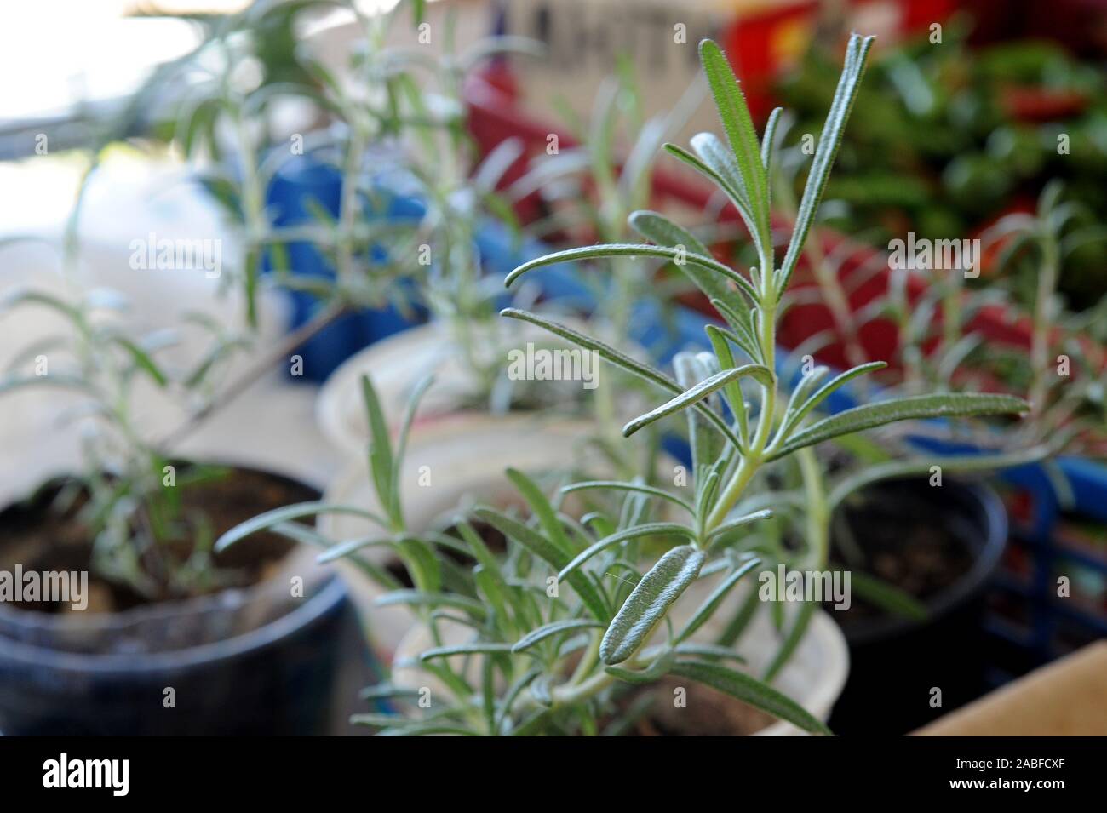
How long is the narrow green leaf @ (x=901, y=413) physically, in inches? 1.5 inches.
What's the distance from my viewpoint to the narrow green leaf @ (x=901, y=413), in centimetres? 25.5 centimetres.
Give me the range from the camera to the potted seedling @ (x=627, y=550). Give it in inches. 11.0 inches.
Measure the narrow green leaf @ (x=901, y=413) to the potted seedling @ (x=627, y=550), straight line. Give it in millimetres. 52 millimetres.
